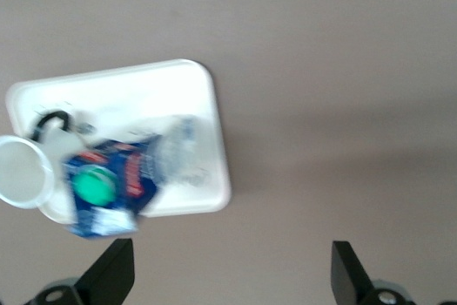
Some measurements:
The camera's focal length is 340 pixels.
Should you shift left or right to be lined up with the tray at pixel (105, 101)?
A: right B: left
-> B
Give me the side offset to the cup at pixel (21, 168), measured from the fingertips.
A: right 31.4 centimetres B: left 31.4 centimetres
-> B
How big is the sideways gap from the hand to the green cap, and which way?
A: left 12.9 centimetres B: right 12.9 centimetres
-> A
Can you tell how far the cup at pixel (21, 168) is from the camera?
A: 46.2 centimetres B: 164.5 centimetres C: 87.1 centimetres D: 24.5 centimetres
-> A
How far is it, along the gripper's heading, from the fingertips to the green cap?
A: 1.7 centimetres B: 3.3 centimetres C: 6.5 centimetres D: 12.7 centimetres
-> D
How far in the gripper's pointing direction does the tray lie beyond the fingertips?
A: 5.4 centimetres B: 18.2 centimetres C: 9.9 centimetres D: 33.3 centimetres
-> D
which way in the cam pic up or down so the jaws face the tray
A: down B: up
-> B
